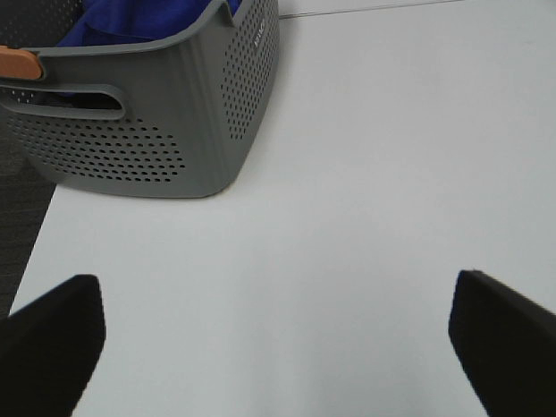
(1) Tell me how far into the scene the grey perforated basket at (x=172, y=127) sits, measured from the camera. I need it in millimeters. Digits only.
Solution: 373
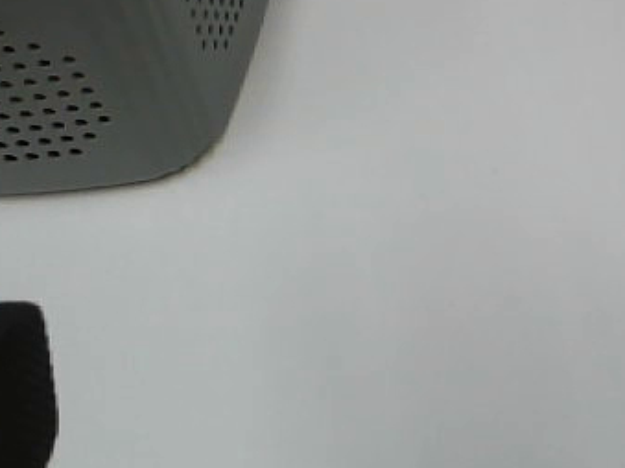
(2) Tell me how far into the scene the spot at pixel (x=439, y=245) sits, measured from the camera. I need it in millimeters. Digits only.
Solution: 418
